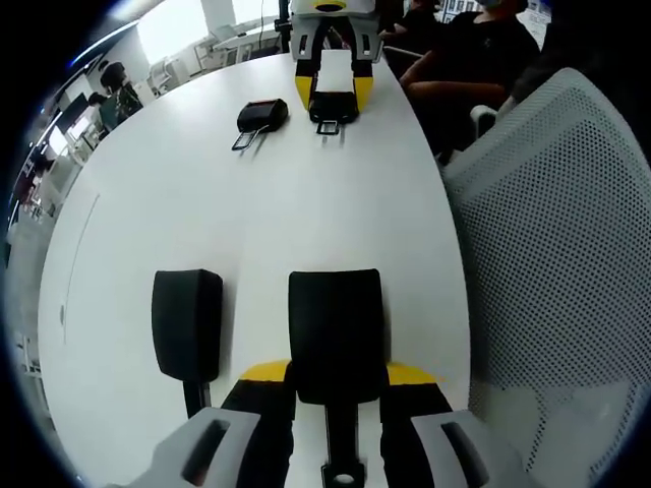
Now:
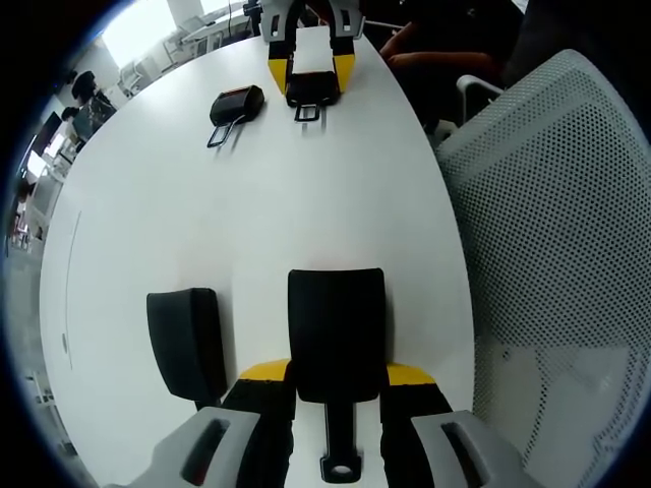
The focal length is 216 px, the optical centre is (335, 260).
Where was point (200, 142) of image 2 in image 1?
[225, 145]
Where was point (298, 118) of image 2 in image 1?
[319, 131]
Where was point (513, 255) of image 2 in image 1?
[511, 269]
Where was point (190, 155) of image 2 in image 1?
[213, 156]
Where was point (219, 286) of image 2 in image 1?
[226, 275]
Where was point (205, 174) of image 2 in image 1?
[227, 174]
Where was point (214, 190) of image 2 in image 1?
[233, 189]
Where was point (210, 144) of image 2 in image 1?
[234, 148]
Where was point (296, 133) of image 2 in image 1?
[316, 146]
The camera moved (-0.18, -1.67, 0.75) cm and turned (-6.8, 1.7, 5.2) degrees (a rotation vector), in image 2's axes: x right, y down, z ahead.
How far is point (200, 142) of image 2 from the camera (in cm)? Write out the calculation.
In image 1: (225, 145)
Lens distortion: too large to triangulate
Depth ≈ 17.1 cm
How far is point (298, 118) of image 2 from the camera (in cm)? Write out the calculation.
In image 1: (319, 131)
Lens distortion: too large to triangulate
Depth ≈ 16.4 cm
